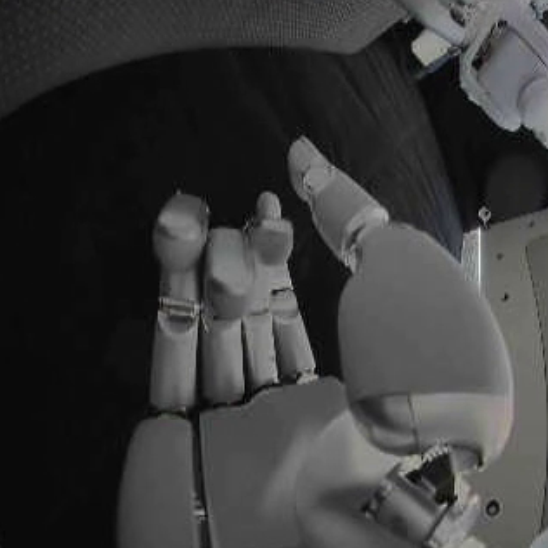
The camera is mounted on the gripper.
In camera coordinates, the point at (306, 56) has a depth of 0.95 m.
Seen from the camera, the point at (521, 182) lies at a depth of 1.48 m.
Looking through the camera, the point at (479, 210) is about 1.95 m away.
The depth of the point at (430, 120) is 1.89 m.
